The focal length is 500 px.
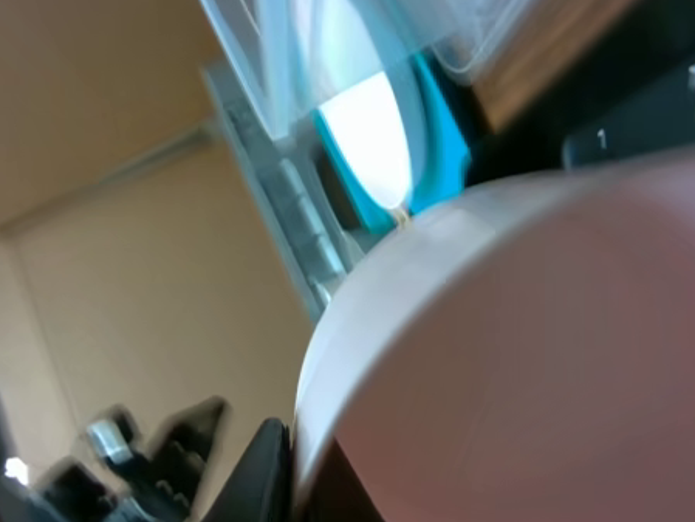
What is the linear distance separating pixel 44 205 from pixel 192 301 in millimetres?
367

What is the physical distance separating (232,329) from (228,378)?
0.10 meters

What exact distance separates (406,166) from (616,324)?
20.7cm

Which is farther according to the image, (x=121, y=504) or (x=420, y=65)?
(x=121, y=504)

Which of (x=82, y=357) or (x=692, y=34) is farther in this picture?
(x=82, y=357)

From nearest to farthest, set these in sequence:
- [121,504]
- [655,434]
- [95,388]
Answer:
1. [655,434]
2. [121,504]
3. [95,388]

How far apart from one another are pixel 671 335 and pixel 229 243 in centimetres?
98.1

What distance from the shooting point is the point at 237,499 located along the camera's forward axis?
6.2cm

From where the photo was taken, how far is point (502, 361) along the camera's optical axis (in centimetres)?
14.1

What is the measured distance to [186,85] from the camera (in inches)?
32.30

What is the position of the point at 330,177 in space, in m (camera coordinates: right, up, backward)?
(-0.022, 0.101, -0.610)

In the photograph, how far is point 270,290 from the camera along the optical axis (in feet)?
3.49

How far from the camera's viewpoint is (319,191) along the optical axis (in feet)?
1.96

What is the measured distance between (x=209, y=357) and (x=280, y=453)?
1.01m

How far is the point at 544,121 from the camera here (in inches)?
8.39

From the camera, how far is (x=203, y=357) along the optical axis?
1.03m

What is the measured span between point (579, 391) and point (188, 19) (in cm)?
69.1

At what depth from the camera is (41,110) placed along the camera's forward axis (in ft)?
2.25

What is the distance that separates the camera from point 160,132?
934mm

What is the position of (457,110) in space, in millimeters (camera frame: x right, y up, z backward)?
(56, 77, -266)

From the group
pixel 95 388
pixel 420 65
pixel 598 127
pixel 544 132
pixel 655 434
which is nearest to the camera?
pixel 655 434

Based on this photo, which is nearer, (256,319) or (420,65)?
(420,65)

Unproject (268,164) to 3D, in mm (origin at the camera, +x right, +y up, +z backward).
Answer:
(-96, 115, -599)
